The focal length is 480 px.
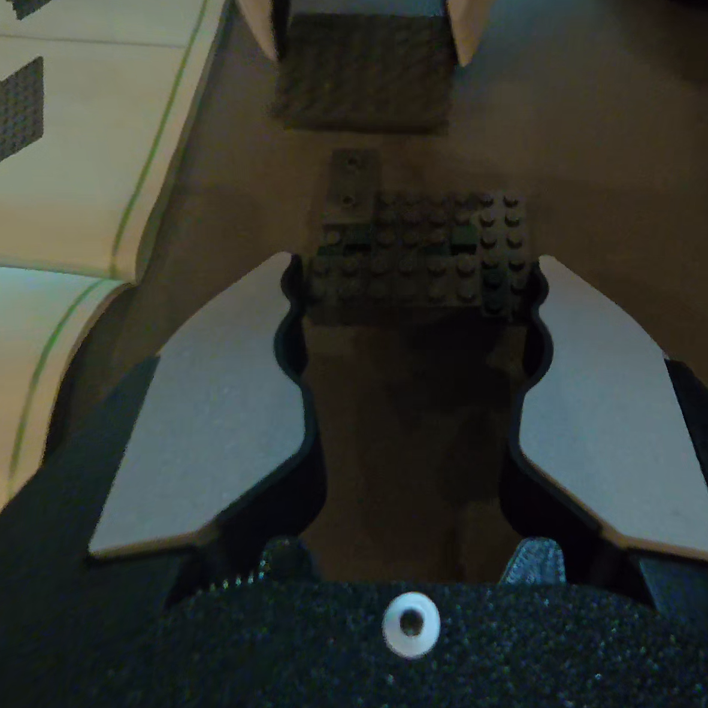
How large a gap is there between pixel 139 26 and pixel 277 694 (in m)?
0.244

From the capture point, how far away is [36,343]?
0.168m

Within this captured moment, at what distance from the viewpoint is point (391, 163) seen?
0.569 ft

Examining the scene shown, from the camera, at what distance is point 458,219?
14.1 centimetres

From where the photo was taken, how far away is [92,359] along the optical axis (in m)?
0.184

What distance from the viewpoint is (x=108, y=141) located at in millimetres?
195

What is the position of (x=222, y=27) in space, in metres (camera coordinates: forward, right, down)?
(0.197, -0.054, -0.139)

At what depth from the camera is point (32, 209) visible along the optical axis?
0.639 feet

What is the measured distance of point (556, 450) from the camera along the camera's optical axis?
0.235 feet

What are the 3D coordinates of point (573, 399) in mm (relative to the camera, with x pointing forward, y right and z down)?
(78, 38, 7)

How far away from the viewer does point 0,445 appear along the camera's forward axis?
166mm

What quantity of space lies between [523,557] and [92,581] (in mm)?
50

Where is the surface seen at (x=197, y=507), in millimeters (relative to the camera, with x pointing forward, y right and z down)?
(71, -20, 19)

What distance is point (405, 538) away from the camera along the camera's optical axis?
0.154 m
